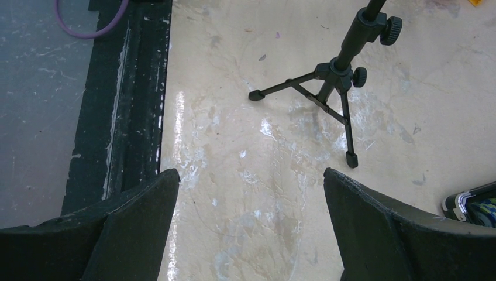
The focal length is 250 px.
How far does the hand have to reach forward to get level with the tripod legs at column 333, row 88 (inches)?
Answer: 6.6 inches
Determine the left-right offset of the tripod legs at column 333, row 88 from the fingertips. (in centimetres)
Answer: 9.7 centimetres right
